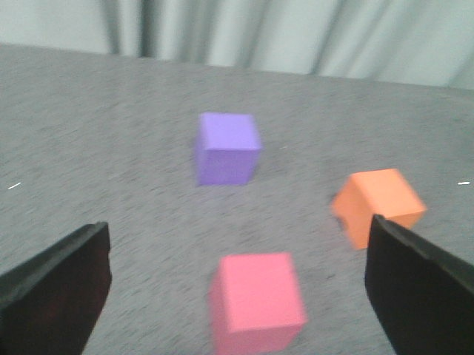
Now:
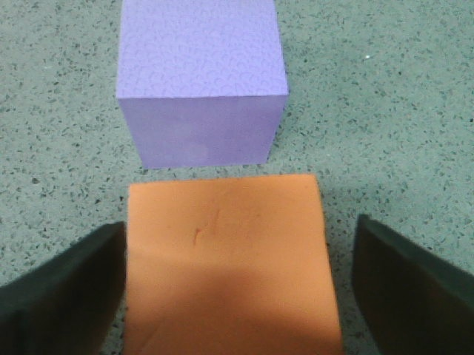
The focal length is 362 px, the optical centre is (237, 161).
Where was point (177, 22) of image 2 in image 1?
[219, 129]
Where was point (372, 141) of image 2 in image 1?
[286, 178]
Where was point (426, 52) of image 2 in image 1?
[306, 147]
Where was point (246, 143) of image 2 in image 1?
[241, 172]
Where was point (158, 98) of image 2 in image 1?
[218, 150]
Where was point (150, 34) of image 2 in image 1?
[211, 132]
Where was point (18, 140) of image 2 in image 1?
[143, 174]
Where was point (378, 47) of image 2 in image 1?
[286, 144]
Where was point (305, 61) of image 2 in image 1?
hidden
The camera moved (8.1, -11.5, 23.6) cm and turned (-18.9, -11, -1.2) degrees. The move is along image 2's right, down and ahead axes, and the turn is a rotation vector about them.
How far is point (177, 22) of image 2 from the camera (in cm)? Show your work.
In image 1: (219, 129)
Lens distortion: small
Without the rotation = (219, 129) rotated by (18.9, 11, 1.2) degrees = (293, -1)
Shift in x = 293 - 177 = 116 px
Pixels from centre = 293 - 237 = 56 px
Depth = (focal length * move right - pixels from centre * move ahead) / shift = (362 * 8.1 - 56 * 23.6) / 116 = (2932.2 - 1321.6) / 116 = 1610.6 / 116 = 13.9 cm
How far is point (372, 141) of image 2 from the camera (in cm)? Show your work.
In image 1: (286, 178)
Lens distortion: small
Without the rotation = (286, 178) rotated by (18.9, 11, 1.2) degrees = (365, 55)
Shift in y = 55 - 141 = -86 px
Pixels from centre = 55 - 161 = -106 px
Depth = (focal length * move down - pixels from centre * move ahead) / shift = (362 * (-11.5) - (-106) * 23.6) / (-86) = (-4163 - (-2501.6)) / (-86) = -1661.4 / (-86) = 19.3 cm
